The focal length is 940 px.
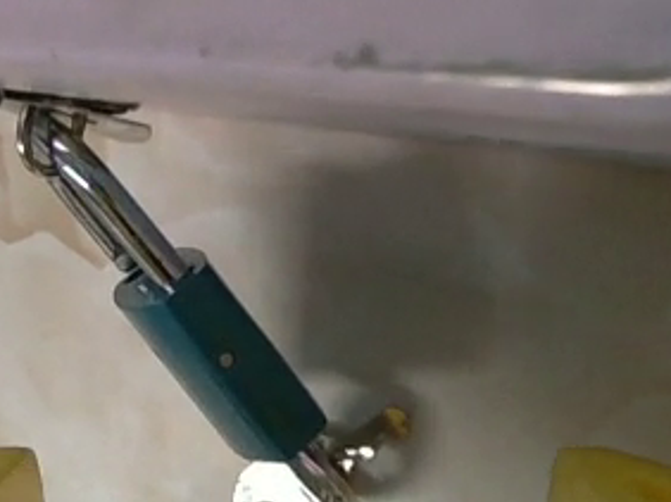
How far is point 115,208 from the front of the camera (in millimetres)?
100

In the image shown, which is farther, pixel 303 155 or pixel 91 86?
pixel 303 155

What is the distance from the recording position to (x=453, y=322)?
0.12m

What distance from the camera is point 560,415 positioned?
114mm

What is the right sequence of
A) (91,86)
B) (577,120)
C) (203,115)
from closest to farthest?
(577,120)
(91,86)
(203,115)

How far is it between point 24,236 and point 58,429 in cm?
3.6

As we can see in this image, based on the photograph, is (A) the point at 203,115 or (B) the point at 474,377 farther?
(A) the point at 203,115

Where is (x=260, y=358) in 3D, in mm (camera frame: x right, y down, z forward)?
(-9, 12, 109)

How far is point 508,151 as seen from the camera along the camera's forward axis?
11.8 cm

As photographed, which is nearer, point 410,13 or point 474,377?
point 410,13

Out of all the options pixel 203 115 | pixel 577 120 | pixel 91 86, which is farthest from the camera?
pixel 203 115

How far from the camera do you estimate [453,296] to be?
0.12m

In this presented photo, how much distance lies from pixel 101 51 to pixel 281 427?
0.07 metres

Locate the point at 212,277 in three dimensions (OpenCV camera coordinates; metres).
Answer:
(-0.014, 0.003, 0.106)

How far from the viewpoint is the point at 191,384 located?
111 mm

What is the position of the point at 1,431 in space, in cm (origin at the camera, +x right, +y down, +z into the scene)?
(-6.2, 3.3, 17.4)

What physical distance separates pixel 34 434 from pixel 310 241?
6.9cm

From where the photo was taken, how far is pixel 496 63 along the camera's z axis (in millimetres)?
37

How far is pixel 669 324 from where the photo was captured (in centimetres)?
10.6

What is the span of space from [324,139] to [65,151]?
46 millimetres

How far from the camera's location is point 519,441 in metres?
0.12

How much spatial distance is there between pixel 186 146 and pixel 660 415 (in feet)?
0.27

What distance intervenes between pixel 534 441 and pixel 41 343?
9.3 centimetres
